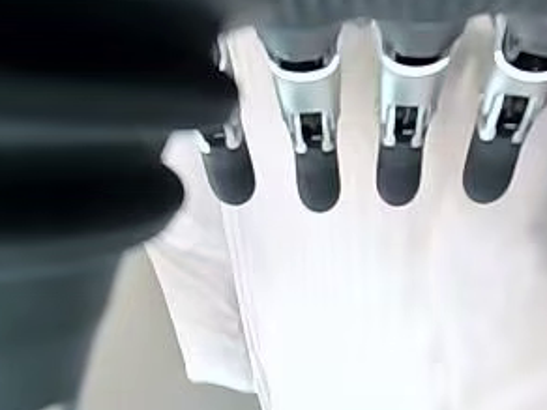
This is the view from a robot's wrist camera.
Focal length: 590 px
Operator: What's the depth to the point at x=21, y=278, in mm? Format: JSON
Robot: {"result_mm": 66}
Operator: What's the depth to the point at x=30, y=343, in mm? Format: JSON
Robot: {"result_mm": 73}
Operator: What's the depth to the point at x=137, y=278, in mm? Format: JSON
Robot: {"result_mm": 1405}
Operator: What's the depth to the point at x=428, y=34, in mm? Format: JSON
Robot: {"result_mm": 109}
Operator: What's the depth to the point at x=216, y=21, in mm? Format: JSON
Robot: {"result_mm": 69}
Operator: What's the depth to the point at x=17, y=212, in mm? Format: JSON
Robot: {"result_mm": 64}
